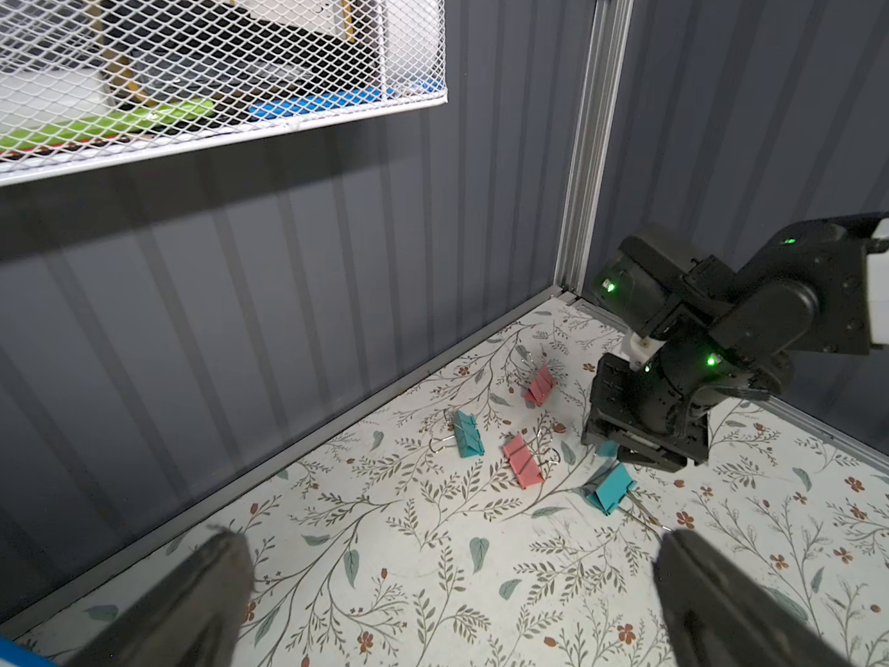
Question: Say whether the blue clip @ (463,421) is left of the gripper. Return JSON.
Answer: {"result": false}

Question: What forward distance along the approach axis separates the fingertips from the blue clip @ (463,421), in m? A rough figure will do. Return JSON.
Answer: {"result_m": 0.33}

